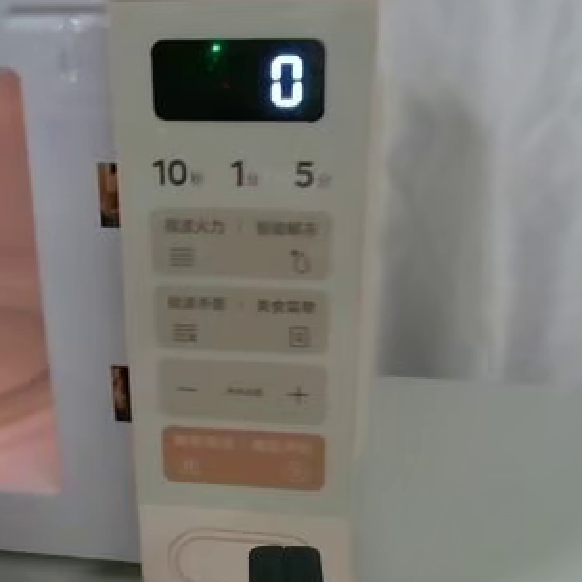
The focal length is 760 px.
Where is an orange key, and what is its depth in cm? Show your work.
Position in the image: (247, 458)
Endpoints: (162, 452), (324, 463)
Apparent size = √((324 - 162)² + (463 - 452)²) = 162 px
True size ≈ 5.9 cm
Distance = focal length · true size / apparent size = 760 · 5.9 / 162 = 27.7 cm
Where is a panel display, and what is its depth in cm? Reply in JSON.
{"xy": [286, 79], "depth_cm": 22.8}
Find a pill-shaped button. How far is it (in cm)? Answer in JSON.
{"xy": [232, 561], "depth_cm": 29.1}
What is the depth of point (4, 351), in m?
0.459
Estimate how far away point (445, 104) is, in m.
0.572
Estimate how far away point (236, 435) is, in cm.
27.1
